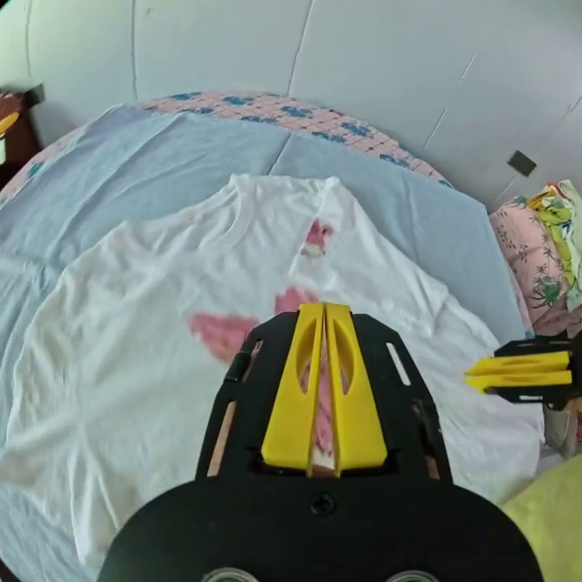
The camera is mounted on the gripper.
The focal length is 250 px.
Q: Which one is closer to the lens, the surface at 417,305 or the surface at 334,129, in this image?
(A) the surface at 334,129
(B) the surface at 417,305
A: (B) the surface at 417,305
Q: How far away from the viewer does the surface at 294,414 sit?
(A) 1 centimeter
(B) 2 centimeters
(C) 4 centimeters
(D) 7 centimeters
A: (D) 7 centimeters
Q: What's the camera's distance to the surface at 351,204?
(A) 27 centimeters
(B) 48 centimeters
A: (B) 48 centimeters
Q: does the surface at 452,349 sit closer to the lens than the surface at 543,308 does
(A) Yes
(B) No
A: (A) Yes
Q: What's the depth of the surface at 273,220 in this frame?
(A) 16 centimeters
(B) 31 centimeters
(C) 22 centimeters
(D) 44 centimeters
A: (D) 44 centimeters
